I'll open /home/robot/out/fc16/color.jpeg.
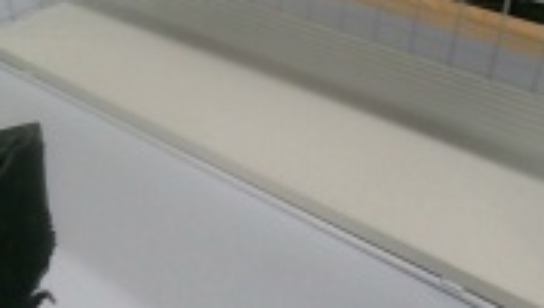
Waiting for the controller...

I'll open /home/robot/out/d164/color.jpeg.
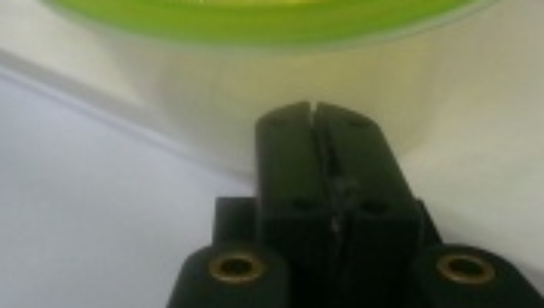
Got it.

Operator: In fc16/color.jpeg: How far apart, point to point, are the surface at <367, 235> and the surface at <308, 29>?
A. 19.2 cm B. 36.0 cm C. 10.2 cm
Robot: A.
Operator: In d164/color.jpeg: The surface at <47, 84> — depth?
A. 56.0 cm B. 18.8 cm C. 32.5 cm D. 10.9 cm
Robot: B.
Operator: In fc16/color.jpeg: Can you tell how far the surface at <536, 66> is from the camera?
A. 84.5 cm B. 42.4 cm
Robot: B.
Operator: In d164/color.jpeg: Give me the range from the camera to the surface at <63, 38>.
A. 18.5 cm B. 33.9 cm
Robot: A.
